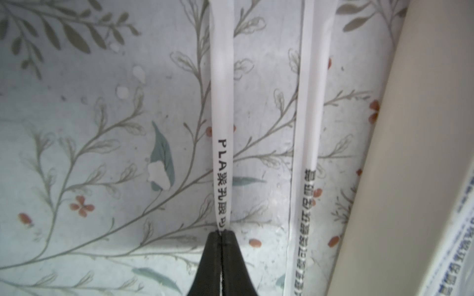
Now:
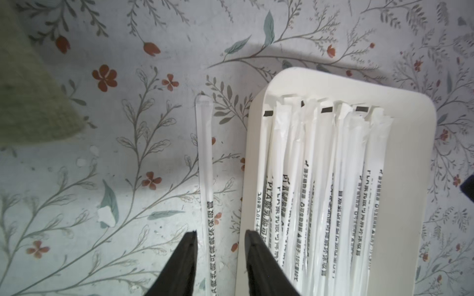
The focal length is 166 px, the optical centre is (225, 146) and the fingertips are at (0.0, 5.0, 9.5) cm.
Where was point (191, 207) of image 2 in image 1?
[277, 176]
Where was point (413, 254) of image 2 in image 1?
out of view
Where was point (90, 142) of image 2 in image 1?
[132, 59]
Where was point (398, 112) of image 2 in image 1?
out of view
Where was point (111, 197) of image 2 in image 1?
[165, 149]
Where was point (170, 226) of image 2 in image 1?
[243, 200]
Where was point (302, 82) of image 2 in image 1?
out of view
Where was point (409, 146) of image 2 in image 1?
out of view
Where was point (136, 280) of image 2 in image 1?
[196, 261]
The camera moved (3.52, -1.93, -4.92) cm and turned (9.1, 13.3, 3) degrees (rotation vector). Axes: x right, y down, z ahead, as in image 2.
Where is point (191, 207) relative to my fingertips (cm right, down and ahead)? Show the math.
Match in image 1: (277, 176)
Lens distortion: small
Without the rotation = (277, 176) rotated by (-9.1, -13.3, -3) degrees = (240, 201)
Parallax in x = 240 - 191 = 49 px
Pixels from centre = 240 - 225 = 15 px
Depth = (focal length * move right - pixels from centre * move ahead) / parallax = (166 * 3.52 - 15 * (-4.92)) / 49 = (584.32 - (-73.8)) / 49 = 658.12 / 49 = 13.4 cm
Right of the camera ≈ -2.7 cm
Down from the camera ≈ 4.6 cm
Offset = (right, down, depth) - fingertips = (-2.7, 4.6, 13.4) - (0.0, 5.0, 9.5) = (-2.7, -0.4, 3.9) cm
Between the fingers? no
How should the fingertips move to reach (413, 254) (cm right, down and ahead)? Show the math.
Match in image 1: out of view, so can't triangulate
Depth ≈ 16.2 cm
Right of the camera ≈ 18.5 cm
Down from the camera ≈ 9.9 cm
Offset = (right, down, depth) - fingertips = (18.5, 9.9, 16.2) - (0.0, 5.0, 9.5) = (18.5, 4.9, 6.7) cm
Between the fingers? no
